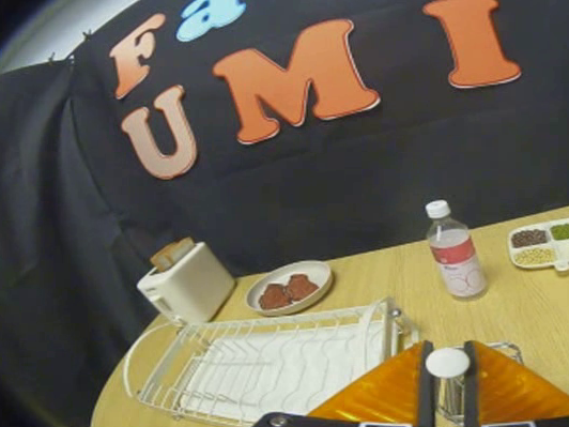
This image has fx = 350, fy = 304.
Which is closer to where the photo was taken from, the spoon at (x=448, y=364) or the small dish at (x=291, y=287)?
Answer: The spoon.
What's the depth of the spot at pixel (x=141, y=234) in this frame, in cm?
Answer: Approx. 111.3 cm.
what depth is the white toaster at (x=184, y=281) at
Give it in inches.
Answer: Approx. 27.8 in.
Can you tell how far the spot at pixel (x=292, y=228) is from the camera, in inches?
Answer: Approx. 35.2 in.
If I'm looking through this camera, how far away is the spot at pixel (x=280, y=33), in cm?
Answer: Approx. 72.7 cm.
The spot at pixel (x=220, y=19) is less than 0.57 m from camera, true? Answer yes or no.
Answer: No.
